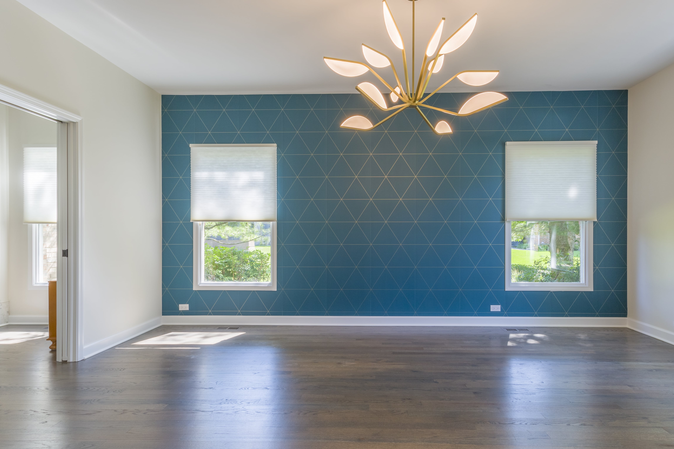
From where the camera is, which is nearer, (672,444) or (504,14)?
(672,444)

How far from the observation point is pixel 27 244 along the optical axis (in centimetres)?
514

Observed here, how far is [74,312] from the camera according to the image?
143 inches

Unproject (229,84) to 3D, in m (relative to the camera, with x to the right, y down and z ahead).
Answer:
(-1.26, -1.68, 4.65)

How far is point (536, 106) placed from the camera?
451 cm

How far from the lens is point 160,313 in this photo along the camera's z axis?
4964mm

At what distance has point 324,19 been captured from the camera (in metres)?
3.16

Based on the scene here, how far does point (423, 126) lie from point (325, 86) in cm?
131

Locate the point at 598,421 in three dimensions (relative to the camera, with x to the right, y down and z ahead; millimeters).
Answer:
(1624, 1226, 2131)

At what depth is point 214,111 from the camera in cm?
498

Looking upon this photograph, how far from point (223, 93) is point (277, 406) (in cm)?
392

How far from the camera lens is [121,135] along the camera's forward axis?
4.29 metres

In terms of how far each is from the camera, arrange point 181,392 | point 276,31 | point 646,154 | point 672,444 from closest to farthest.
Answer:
point 672,444
point 181,392
point 276,31
point 646,154

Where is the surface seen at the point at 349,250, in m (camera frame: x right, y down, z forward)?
(0.18, 0.34, 4.75)

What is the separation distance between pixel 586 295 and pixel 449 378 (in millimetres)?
2705

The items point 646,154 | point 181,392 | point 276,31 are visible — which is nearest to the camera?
point 181,392

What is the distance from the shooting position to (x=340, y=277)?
15.6 feet

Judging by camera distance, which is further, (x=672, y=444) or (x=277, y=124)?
(x=277, y=124)

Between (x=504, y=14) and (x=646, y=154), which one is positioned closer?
(x=504, y=14)

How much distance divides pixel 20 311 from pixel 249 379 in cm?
394

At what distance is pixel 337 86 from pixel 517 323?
3688 mm

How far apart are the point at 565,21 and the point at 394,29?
177cm

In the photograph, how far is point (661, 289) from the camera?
380cm
